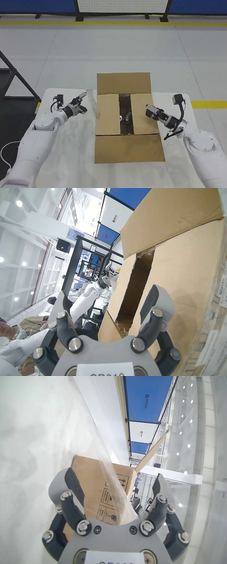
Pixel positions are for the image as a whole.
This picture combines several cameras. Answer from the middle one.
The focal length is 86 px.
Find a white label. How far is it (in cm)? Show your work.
Position in the image: (104, 369)
Edge pixels: (77, 369), (133, 369)
Span in the image = 133 − 77 = 56 px
Real span ≈ 3.4 cm
Depth = focal length × real span / span in the image = 86 × 3.4 / 56 = 5.2 cm
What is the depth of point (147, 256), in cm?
25.4
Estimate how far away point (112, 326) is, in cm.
27.7
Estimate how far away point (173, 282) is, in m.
0.135
